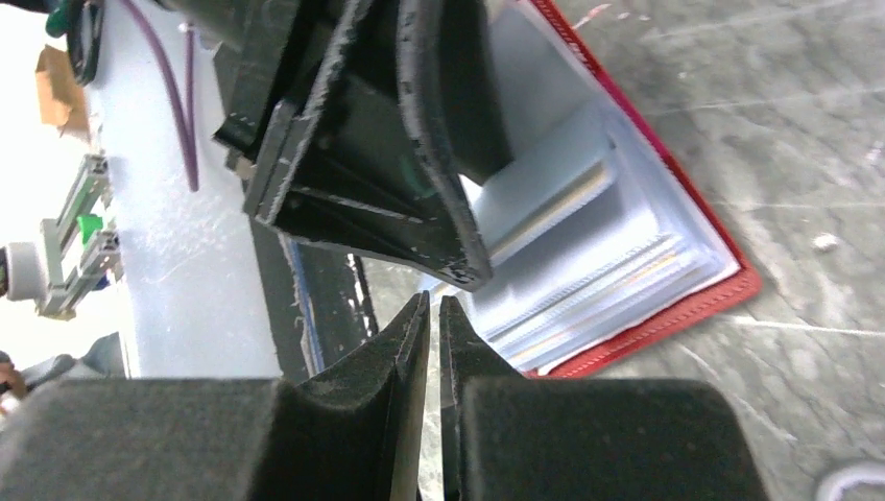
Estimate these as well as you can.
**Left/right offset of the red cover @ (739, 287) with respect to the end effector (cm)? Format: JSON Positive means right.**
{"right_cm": 10.7}

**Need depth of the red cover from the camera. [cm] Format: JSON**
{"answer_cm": 15.8}

